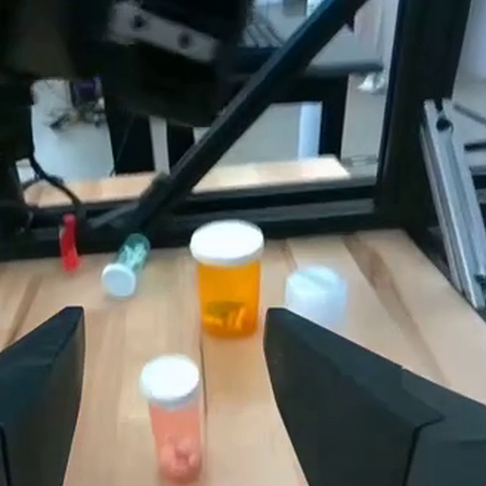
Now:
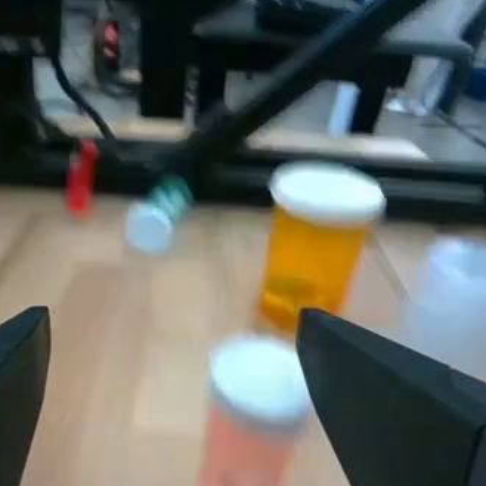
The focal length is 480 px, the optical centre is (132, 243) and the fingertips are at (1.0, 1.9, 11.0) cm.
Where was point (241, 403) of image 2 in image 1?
[159, 395]
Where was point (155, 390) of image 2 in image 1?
[132, 395]
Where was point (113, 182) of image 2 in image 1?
[90, 245]
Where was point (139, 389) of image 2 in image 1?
[121, 395]
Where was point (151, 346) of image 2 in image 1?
[128, 365]
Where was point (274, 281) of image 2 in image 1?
[207, 306]
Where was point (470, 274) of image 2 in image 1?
[312, 289]
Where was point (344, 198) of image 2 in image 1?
[237, 243]
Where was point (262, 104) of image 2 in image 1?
[189, 168]
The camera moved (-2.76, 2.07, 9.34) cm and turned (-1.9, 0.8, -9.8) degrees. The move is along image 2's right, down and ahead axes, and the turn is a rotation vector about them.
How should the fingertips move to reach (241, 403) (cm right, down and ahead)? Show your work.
In image 1: (159, 395)
Lens distortion: small
With the camera's turn undone = (159, 395) rotated by (1.9, -0.8, 9.8) degrees = (127, 379)
Disparity in x = 127 - 241 = -114 px
Pixels from centre = 127 - 132 = -5 px
Depth = (focal length * move right - pixels from centre * move ahead) / disparity = (480 * (-2.76) - (-5) * 9.34) / (-114) = (-1324.8 - (-46.7)) / (-114) = -1278.1 / (-114) = 11.2 cm
Right of the camera = (x - centre x) * depth / focal length = (241 - 132) * 11.2 / 480 = 2.5 cm
Down from the camera = (y - centre y) * depth / focal length = (403 - 243) * 11.2 / 480 = 3.7 cm
Offset = (right, down, depth) - fingertips = (2.5, 3.7, 11.2) - (1.0, 1.9, 11.0) = (1.5, 1.8, 0.2) cm
Is that point where the fingertips would close? maybe
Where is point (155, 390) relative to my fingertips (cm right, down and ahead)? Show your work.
In image 1: (132, 395)
Lens distortion: small
With the camera's turn undone = (132, 395) rotated by (1.9, -0.8, 9.8) degrees = (101, 375)
Disparity in x = 101 - 155 = -54 px
Pixels from centre = 101 - 132 = -31 px
Depth = (focal length * move right - pixels from centre * move ahead) / disparity = (480 * (-2.76) - (-31) * 9.34) / (-54) = (-1324.8 - (-289.54)) / (-54) = -1035.26 / (-54) = 19.2 cm
Right of the camera = (x - centre x) * depth / focal length = (155 - 132) * 19.2 / 480 = 0.9 cm
Down from the camera = (y - centre y) * depth / focal length = (390 - 243) * 19.2 / 480 = 5.9 cm
Offset = (right, down, depth) - fingertips = (0.9, 5.9, 19.2) - (1.0, 1.9, 11.0) = (-0.1, 4.0, 8.2) cm
Is that point where the fingertips would close? no
